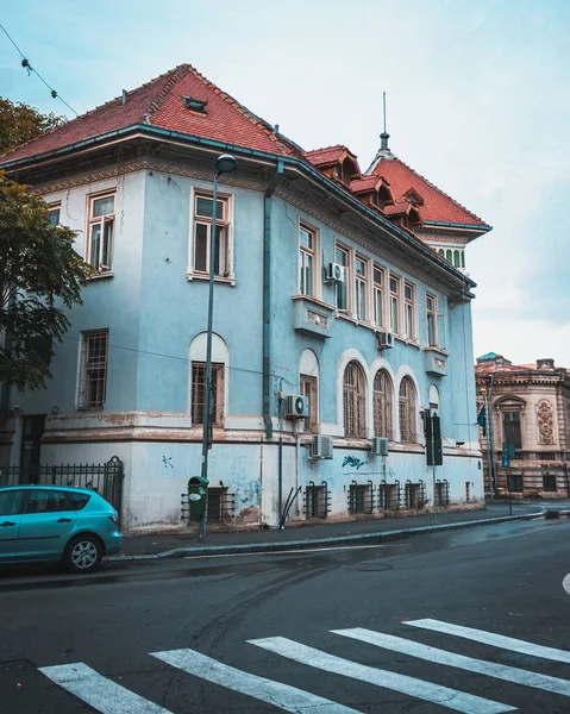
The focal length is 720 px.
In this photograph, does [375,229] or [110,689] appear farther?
[375,229]

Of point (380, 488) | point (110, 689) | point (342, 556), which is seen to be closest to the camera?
point (110, 689)

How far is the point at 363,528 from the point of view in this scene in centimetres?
2078

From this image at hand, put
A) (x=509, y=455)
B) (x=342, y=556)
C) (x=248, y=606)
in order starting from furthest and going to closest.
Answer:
(x=509, y=455) > (x=342, y=556) > (x=248, y=606)

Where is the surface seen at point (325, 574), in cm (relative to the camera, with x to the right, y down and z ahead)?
(67, 361, 1190)

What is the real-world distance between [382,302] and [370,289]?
1.39 meters

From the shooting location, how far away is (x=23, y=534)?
37.7 ft

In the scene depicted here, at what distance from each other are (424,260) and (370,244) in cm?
420

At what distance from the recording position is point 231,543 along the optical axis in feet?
53.6

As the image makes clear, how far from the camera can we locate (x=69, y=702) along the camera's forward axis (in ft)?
16.9

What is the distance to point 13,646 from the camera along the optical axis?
6.61m

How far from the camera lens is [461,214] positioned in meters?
37.3

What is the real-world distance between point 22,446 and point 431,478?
16523mm

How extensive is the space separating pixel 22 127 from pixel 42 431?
12711mm

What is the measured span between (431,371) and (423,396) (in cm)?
129

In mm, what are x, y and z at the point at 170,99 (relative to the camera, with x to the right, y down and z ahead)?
(-3445, -7769, 21594)

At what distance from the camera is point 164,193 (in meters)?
19.7

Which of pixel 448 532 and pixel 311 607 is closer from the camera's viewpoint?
pixel 311 607

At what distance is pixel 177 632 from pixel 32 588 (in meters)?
3.82

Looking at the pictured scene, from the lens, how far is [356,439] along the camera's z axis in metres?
24.8

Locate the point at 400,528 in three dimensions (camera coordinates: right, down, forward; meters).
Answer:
(3.42, 5.09, 21.19)

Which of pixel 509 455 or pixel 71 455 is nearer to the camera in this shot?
pixel 71 455

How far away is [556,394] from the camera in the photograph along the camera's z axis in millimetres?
57969
